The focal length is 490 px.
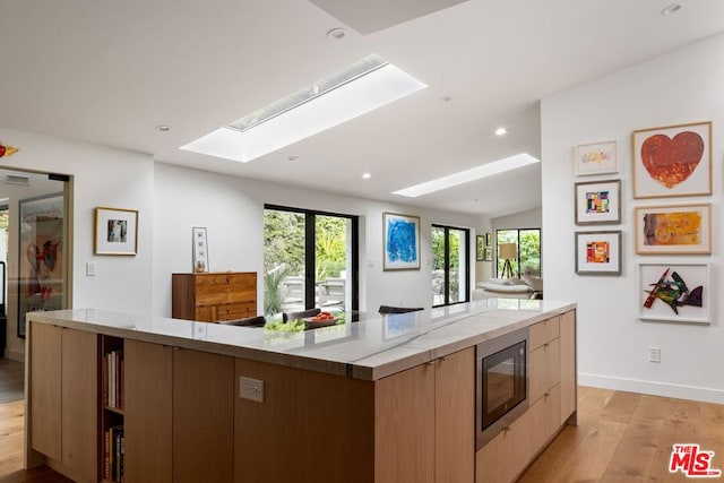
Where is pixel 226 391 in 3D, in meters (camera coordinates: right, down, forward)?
(-0.48, 0.54, 1.73)

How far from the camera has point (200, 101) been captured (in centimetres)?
373

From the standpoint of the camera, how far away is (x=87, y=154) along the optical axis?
432 centimetres

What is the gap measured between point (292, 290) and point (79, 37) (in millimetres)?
4810

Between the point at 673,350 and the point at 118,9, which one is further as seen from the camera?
the point at 673,350

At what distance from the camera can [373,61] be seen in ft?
13.8

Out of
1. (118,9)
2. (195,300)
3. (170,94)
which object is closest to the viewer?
(118,9)

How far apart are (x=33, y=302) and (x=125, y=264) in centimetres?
82

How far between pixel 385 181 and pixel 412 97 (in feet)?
9.65

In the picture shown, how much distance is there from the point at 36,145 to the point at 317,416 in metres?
3.78

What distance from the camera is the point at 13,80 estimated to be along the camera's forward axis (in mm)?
3082

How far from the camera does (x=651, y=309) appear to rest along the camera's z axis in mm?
4219

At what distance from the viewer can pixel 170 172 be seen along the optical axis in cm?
541

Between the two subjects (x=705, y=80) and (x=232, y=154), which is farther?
(x=232, y=154)

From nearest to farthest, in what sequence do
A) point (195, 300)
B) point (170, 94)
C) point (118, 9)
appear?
point (118, 9), point (170, 94), point (195, 300)

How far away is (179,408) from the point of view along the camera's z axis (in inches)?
75.3

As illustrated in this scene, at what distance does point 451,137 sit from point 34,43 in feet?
13.3

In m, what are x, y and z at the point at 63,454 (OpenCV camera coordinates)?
(-1.54, 1.10, 2.52)

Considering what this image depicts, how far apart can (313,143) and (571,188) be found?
261 cm

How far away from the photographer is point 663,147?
418 centimetres

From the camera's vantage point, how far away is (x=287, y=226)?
7.13m

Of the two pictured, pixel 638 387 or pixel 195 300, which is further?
pixel 195 300

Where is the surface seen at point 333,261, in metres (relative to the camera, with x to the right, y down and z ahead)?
(-0.47, 0.33, 7.97)
